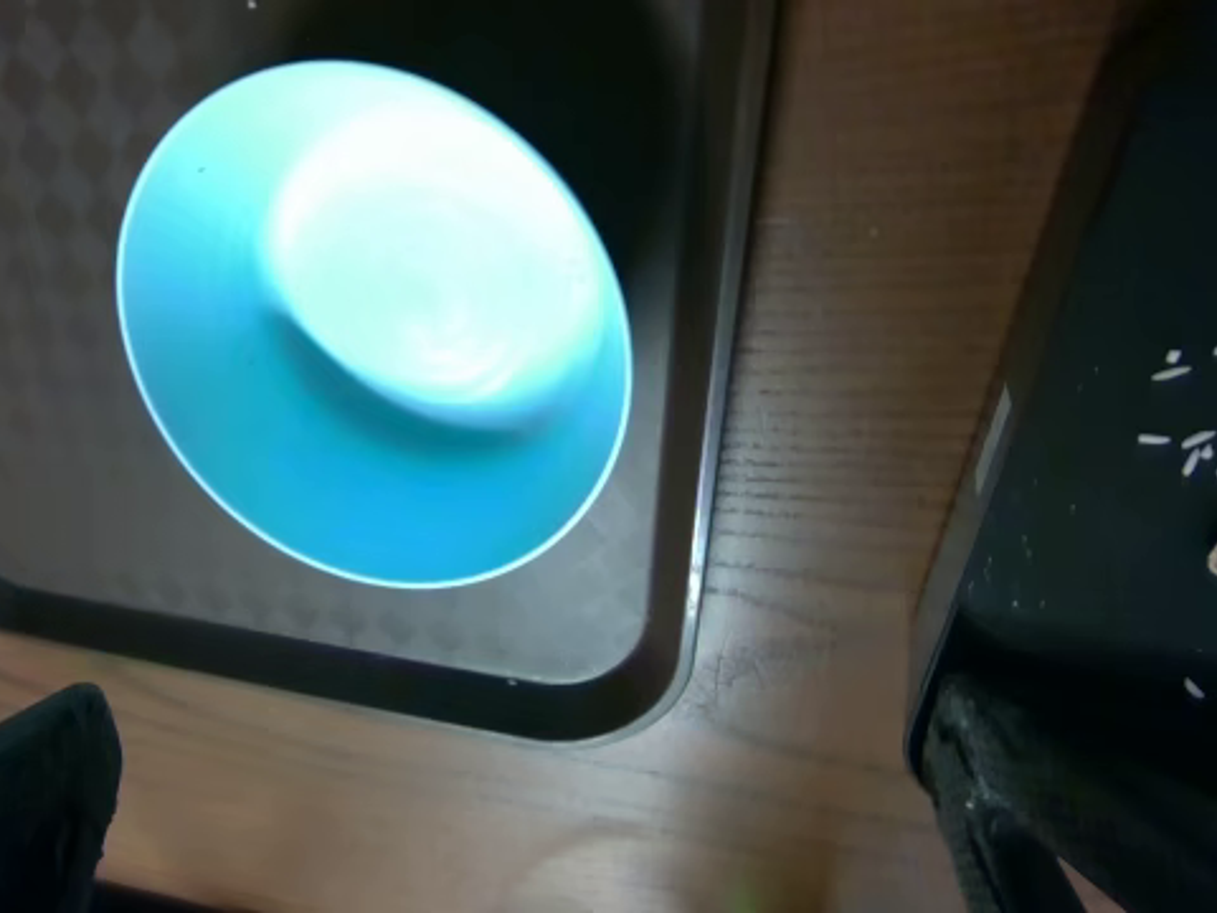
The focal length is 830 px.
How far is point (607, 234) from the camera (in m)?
0.199
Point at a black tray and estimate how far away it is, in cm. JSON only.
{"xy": [46, 516], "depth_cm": 29.9}
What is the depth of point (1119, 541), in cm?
20.0
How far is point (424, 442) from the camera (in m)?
0.233
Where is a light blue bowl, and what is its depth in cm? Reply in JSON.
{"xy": [401, 442], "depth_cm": 23.3}
